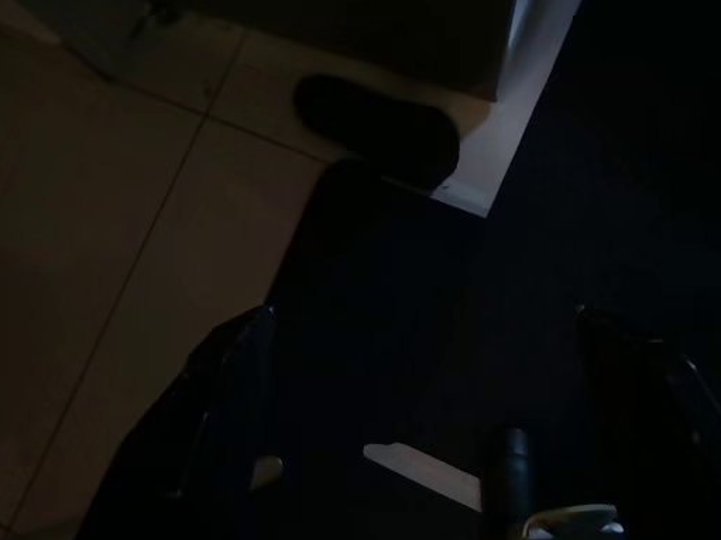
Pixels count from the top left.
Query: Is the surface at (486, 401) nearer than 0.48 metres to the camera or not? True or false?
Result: false
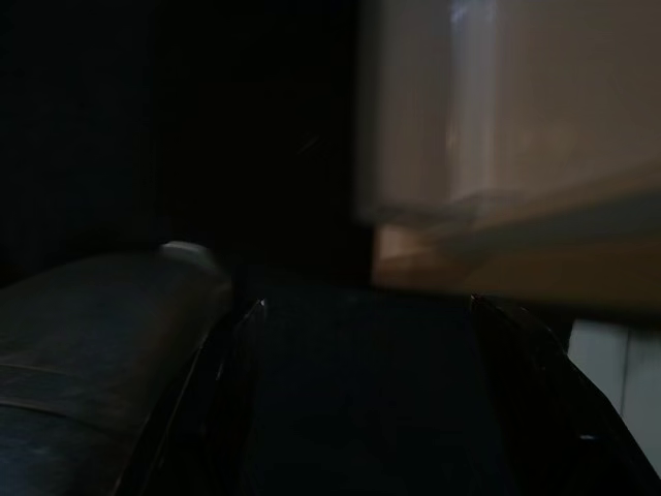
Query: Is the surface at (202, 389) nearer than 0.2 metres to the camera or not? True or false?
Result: true
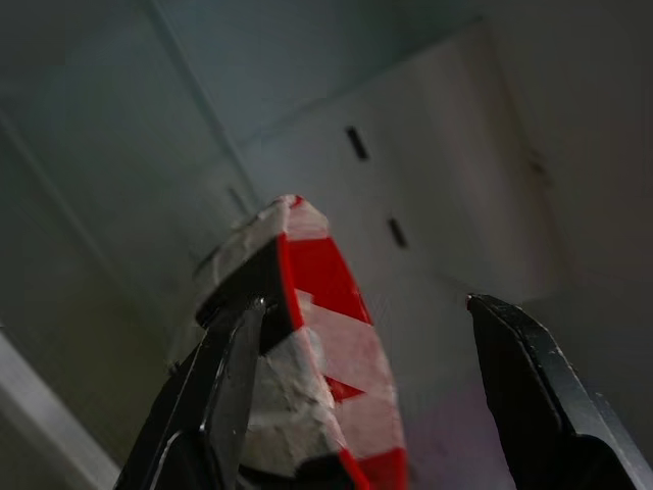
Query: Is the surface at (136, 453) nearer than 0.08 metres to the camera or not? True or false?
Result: true
